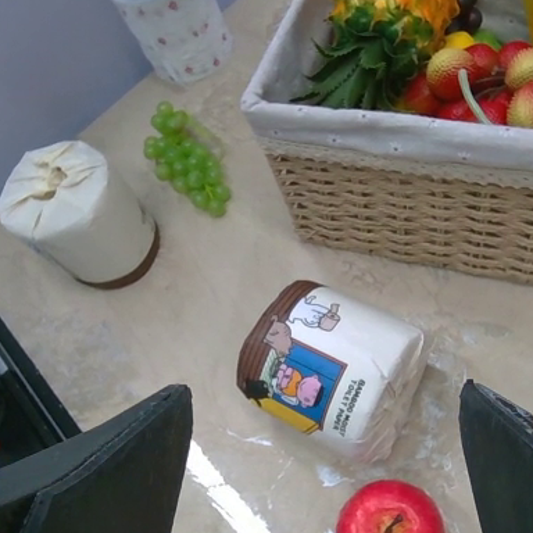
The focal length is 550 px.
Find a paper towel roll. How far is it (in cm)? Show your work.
Position in the image: (70, 206)
Edge pixels: (52, 260), (114, 171)
Size in pixels = sqrt((114 - 52)^2 + (260 - 171)^2) = 108 px
Physical size: about 10.4 cm
Distance = focal length * physical size / size in pixels = 550 * 10.4 / 108 = 53.0 cm
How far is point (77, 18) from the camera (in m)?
0.650
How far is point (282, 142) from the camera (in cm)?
41.1
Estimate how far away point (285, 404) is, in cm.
39.5
